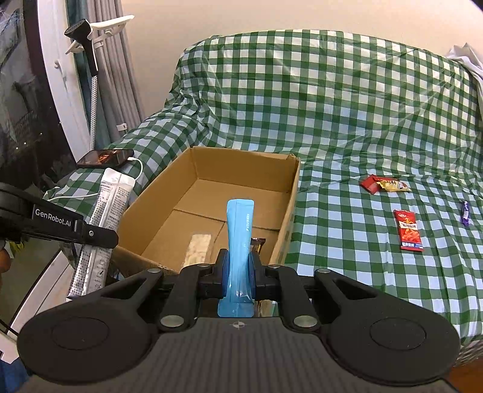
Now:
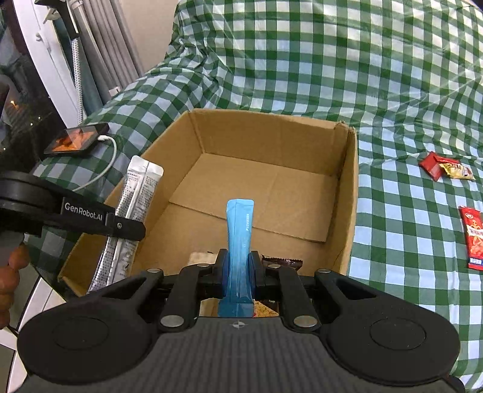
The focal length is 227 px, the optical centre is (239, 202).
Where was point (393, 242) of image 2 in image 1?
[334, 233]
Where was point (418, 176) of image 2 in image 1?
[358, 192]
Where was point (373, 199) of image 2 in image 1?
[319, 207]
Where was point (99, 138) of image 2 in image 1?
[128, 158]
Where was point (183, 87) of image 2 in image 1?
[183, 129]
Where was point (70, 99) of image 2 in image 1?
[78, 128]
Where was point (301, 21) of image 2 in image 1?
[273, 80]
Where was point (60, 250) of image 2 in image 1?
hidden
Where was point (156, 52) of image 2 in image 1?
[154, 95]
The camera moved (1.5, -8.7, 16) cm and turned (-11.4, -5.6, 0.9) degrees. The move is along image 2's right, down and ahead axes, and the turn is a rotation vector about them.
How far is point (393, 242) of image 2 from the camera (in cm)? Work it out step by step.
Match in image 1: (334, 233)
Lens distortion: too large to triangulate
Estimated depth: about 28.3 cm
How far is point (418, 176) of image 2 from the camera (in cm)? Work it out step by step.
Match in image 1: (358, 192)
Lens distortion: too large to triangulate
Estimated depth: about 34.5 cm
